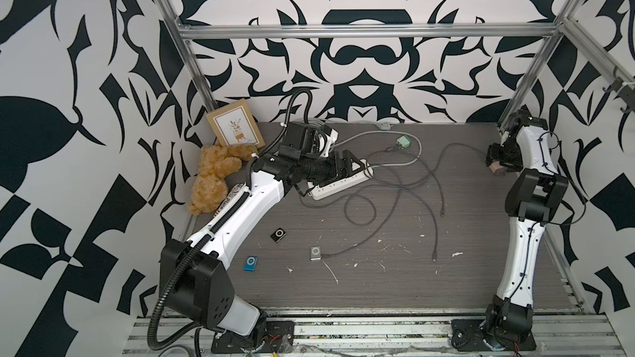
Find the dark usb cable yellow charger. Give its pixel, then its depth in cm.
(402, 187), 103.0 cm
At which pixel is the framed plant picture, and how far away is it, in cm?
(233, 124), 107.0 cm
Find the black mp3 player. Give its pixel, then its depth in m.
(279, 234), 0.918 m
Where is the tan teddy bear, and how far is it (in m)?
(217, 162), 0.988 m
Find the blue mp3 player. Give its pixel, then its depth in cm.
(250, 262), 86.7 cm
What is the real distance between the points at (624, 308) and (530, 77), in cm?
74.2
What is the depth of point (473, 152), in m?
1.146
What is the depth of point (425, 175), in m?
1.068
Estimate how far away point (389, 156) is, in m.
1.121
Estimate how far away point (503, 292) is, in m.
0.681
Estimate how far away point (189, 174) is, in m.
1.040
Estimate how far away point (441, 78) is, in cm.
111.0
